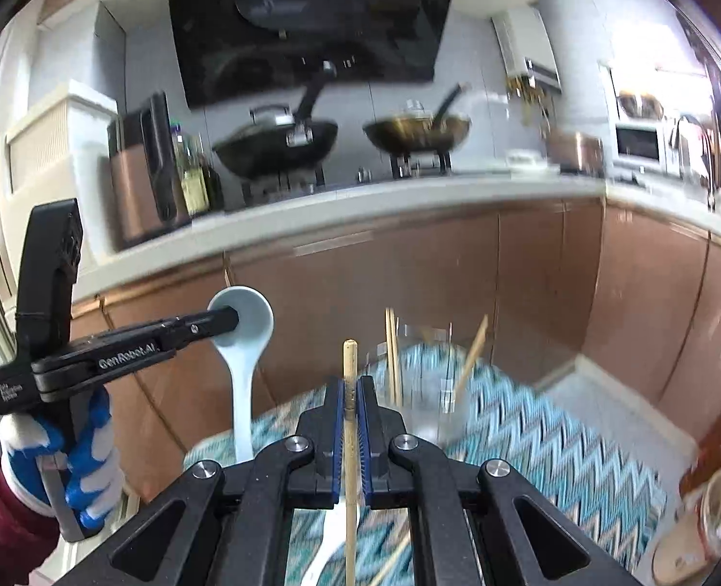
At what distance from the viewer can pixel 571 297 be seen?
83.6 centimetres

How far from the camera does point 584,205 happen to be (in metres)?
0.72

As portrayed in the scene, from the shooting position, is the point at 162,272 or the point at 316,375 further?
the point at 316,375

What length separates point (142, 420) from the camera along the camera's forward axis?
0.47 metres

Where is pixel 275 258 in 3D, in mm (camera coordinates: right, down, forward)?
(-140, -57, 474)

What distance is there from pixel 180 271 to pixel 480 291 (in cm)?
62.2

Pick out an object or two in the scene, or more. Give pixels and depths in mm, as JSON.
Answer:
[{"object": "holder", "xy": [431, 399], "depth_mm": 357}, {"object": "chopstick", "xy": [349, 360], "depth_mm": 126}, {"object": "desk", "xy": [571, 457], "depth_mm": 310}]

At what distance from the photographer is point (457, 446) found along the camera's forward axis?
0.39m

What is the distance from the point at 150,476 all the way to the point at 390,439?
83.1 centimetres

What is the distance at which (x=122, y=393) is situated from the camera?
43.2 centimetres

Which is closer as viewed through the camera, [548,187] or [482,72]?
[548,187]

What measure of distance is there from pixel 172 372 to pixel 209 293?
0.18 meters

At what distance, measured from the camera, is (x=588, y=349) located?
0.96 metres

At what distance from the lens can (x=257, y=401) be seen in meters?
0.55

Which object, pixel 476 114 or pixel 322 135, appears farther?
pixel 476 114

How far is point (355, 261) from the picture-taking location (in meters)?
0.53

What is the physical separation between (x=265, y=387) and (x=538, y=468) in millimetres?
508

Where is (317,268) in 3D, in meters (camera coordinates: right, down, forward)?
(-0.073, -0.042, 0.506)
